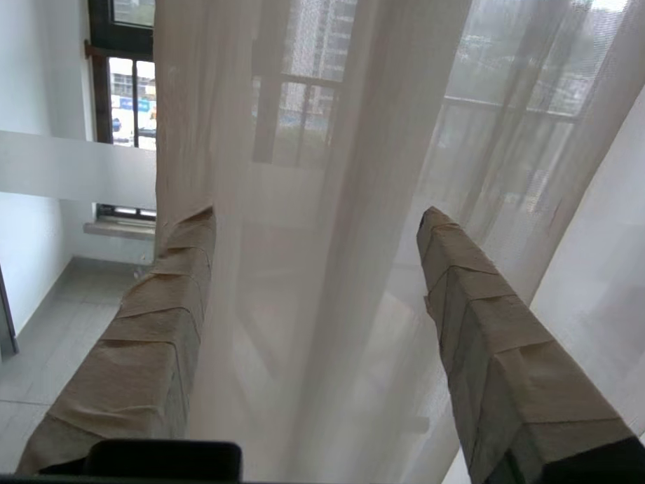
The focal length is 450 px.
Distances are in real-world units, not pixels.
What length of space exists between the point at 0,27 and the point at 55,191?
4.022 ft

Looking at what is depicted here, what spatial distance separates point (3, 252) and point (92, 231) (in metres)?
0.58

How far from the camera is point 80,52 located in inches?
64.52

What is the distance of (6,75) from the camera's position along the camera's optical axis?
4.452 ft

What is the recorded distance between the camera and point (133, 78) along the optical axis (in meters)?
1.80

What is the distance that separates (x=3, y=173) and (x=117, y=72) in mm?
1549

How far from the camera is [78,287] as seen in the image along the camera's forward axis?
76.83 inches

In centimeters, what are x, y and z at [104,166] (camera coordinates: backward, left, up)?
(-46.3, 23.1, 8.0)

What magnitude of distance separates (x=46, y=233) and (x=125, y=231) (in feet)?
1.11

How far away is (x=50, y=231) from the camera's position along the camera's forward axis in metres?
1.80

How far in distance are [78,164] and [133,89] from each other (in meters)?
1.57

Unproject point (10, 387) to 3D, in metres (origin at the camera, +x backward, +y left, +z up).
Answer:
(-1.509, 1.115, -0.521)

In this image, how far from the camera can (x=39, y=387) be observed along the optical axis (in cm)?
153.4

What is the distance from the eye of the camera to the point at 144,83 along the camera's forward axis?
181.8 centimetres

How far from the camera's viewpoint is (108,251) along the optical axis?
207.5 cm

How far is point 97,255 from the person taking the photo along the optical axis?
208.1 centimetres

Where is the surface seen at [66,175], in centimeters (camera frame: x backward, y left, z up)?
(-46.2, 27.3, 7.1)

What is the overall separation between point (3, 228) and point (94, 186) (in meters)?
1.29
